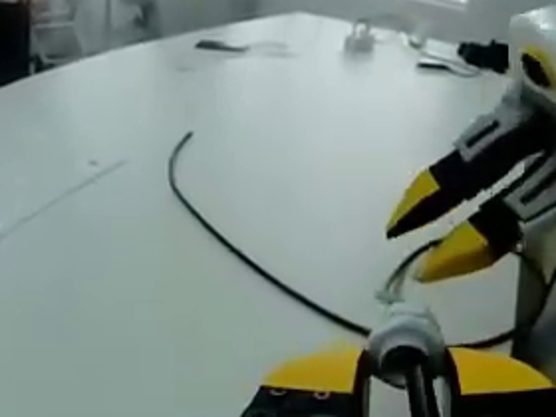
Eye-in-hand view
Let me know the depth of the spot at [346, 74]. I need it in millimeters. Depth: 1115 millimeters.
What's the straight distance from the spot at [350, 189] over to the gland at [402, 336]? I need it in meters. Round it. 0.49 meters or so.
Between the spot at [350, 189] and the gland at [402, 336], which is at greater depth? The farther one is the spot at [350, 189].
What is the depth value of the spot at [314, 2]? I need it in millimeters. Roughly 2470 millimeters.
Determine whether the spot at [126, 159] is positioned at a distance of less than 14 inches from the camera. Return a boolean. false
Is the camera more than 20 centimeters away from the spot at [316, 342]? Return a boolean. true
